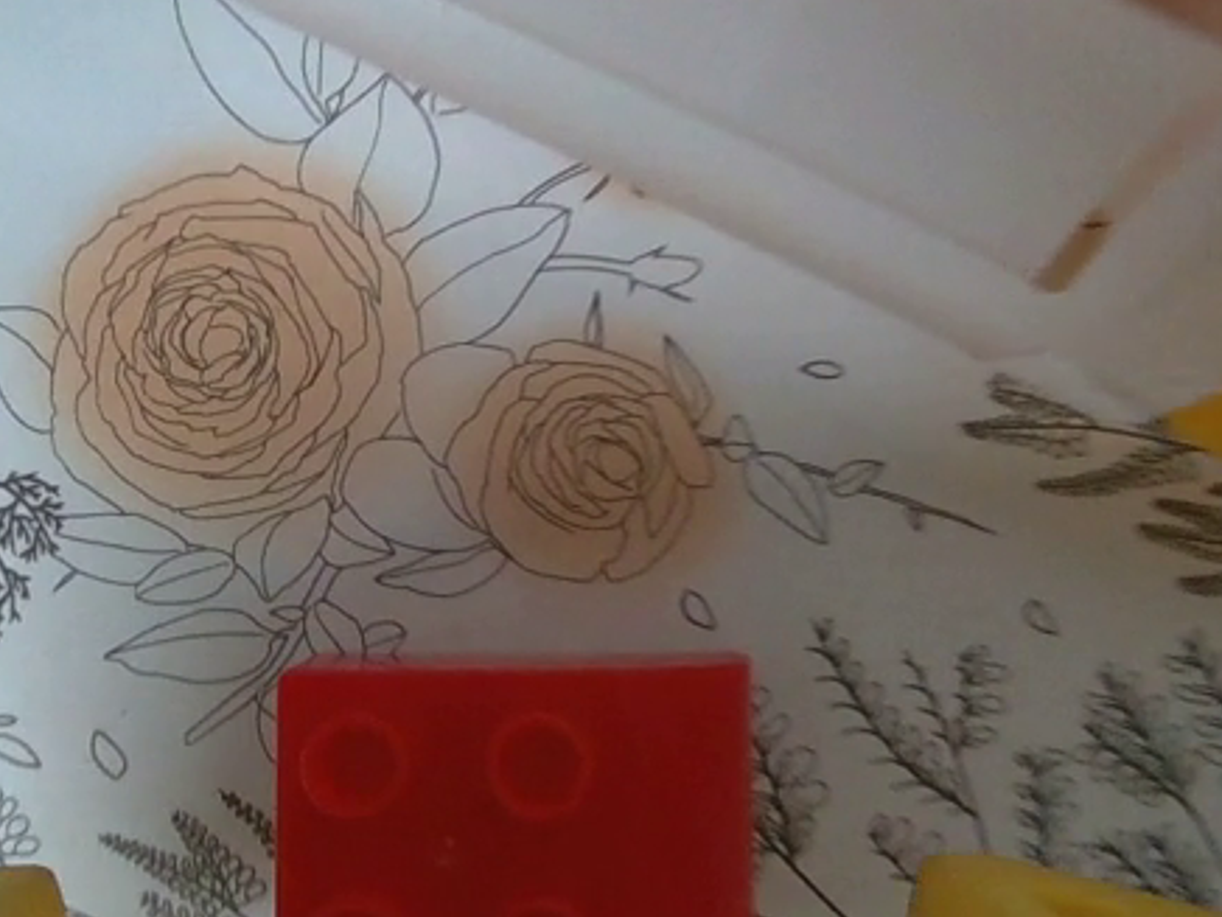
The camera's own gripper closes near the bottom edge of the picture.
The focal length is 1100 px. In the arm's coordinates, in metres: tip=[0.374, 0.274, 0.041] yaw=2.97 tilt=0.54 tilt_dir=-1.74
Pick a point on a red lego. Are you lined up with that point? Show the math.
Red lego: pixel (514, 834)
Going straight down, the gripper lands at: (489, 896)
Offset right in the picture ≈ 0.002 m
Offset up in the picture ≈ 0.004 m
Picture right, in the arm's axes = (cos(yaw), sin(yaw)) = (cos(2.97), sin(2.97)) = (-0.985, 0.171)
Picture up, in the arm's axes = (-sin(yaw), cos(yaw)) = (-0.171, -0.985)
Move = offset right × picture right + offset up × picture up = 0.002 × (-0.985, 0.171) + 0.004 × (-0.171, -0.985) = (-0.003, -0.004) m
Target = tip + move = (0.374, 0.274) + (-0.003, -0.004) = (0.371, 0.270) m
Length of the move = √((-0.003)² + (-0.004)²) = 0.005 m
Lined up (within 0.02 m)? 0.005 < 0.02, so yes
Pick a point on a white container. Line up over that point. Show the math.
White container: pixel (1088, 152)
Going straight down, the gripper lands at: (489, 896)
Offset right in the picture ≈ 0.046 m
Offset up in the picture ≈ 0.058 m
Picture right, in the arm's axes = (cos(yaw), sin(yaw)) = (cos(2.97), sin(2.97)) = (-0.985, 0.171)
Picture up, in the arm's axes = (-sin(yaw), cos(yaw)) = (-0.171, -0.985)
Move = offset right × picture right + offset up × picture up = 0.046 × (-0.985, 0.171) + 0.058 × (-0.171, -0.985) = (-0.055, -0.049) m
Target = tip + move = (0.374, 0.274) + (-0.055, -0.049) = (0.319, 0.225) m
Length of the move = √((-0.055)² + (-0.049)²) = 0.074 m
Already lined up (within 0.02 m)? 0.074 ≥ 0.02, so no
